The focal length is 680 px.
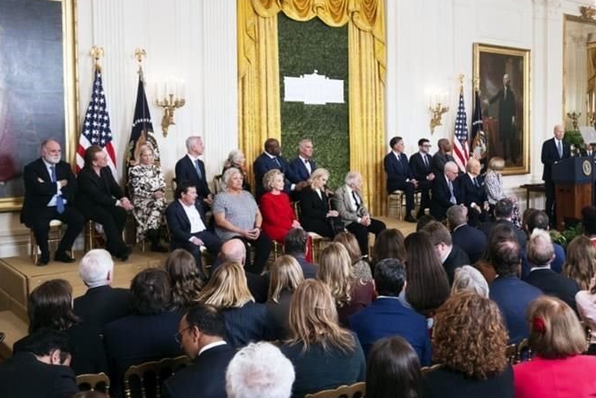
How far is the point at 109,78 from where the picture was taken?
853cm

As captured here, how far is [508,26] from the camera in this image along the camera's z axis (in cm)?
1342

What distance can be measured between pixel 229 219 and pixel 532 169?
8496 mm

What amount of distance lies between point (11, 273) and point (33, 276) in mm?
588

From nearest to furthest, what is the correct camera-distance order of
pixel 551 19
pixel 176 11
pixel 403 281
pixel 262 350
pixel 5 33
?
pixel 262 350 < pixel 403 281 < pixel 5 33 < pixel 176 11 < pixel 551 19

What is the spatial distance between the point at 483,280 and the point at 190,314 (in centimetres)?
204

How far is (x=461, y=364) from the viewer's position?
2662mm

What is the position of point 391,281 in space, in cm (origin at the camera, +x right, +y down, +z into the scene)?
(53, 47, 381)

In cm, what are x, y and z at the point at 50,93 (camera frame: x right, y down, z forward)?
(-288, -122, 800)

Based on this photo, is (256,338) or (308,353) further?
(256,338)

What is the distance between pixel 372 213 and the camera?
1153 cm

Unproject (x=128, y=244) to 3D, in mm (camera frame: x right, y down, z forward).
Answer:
(-2107, 565, 8531)

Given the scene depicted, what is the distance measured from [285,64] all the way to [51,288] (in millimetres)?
7400

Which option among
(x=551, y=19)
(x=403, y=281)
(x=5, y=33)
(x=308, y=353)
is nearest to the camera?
(x=308, y=353)

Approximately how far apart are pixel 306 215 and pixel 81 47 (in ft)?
11.3

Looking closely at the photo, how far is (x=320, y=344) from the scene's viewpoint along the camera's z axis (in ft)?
10.6

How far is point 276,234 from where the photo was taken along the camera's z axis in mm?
8072

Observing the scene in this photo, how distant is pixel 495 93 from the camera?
1324cm

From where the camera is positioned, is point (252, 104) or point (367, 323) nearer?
point (367, 323)

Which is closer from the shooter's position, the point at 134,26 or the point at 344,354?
the point at 344,354

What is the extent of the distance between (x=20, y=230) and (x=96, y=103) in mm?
1708

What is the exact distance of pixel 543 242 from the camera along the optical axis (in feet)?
15.9

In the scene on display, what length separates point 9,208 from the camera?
7.75 m
